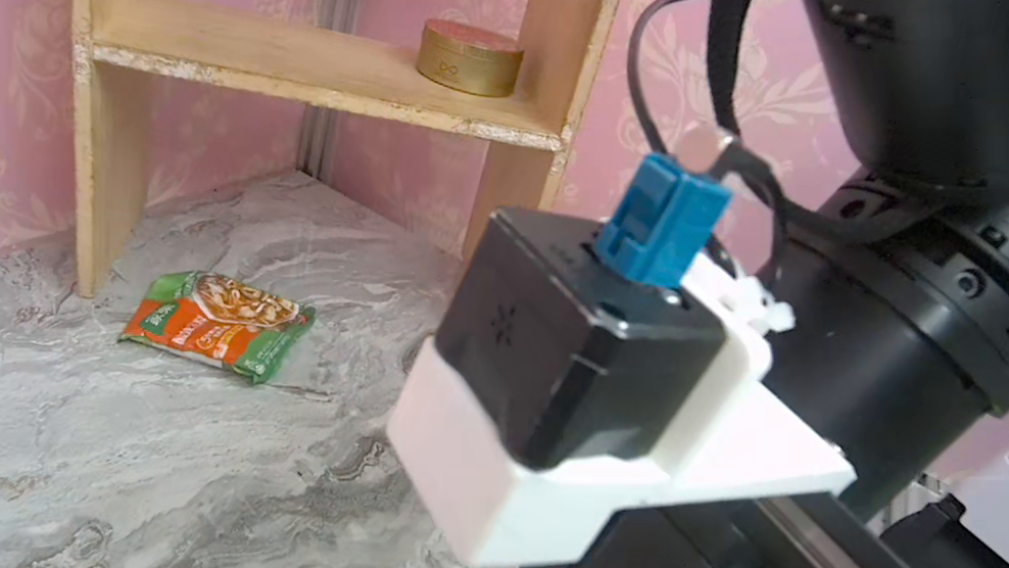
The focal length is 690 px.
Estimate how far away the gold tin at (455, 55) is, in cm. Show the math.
Real span ≈ 9.3 cm
Edges: (421, 46), (518, 73)
Span in the image = sqrt((518 - 421)^2 + (73 - 46)^2) = 101 px
Depth = focal length * real span / span in the image = 690 * 9.3 / 101 = 63.5 cm
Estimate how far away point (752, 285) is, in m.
0.121
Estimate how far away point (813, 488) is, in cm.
13.6
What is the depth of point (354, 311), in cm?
69.5
